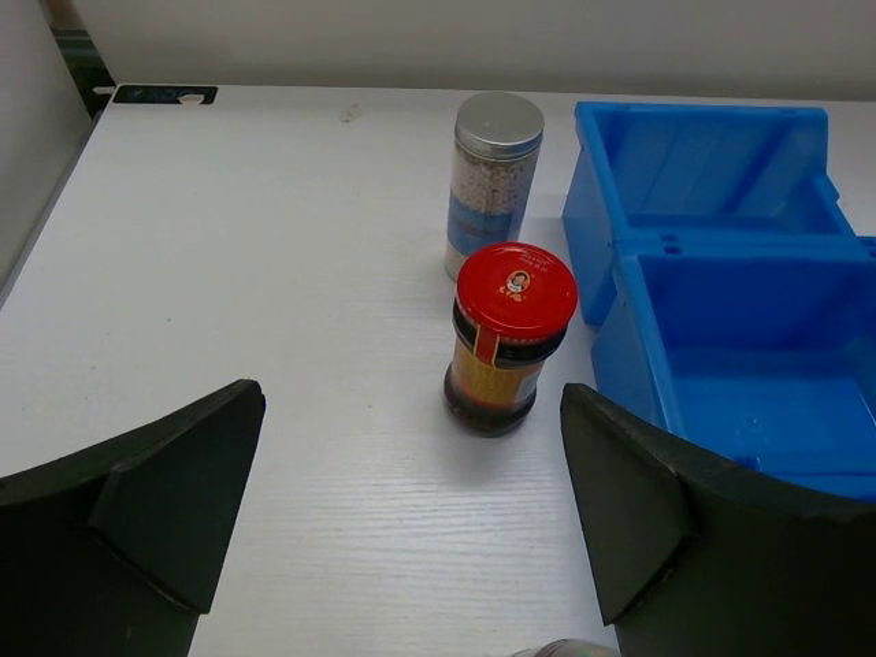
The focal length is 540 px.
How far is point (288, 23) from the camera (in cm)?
57.3
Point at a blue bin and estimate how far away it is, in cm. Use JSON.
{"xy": [671, 177], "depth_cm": 47.5}
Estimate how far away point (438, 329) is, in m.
0.435
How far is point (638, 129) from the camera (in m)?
0.435
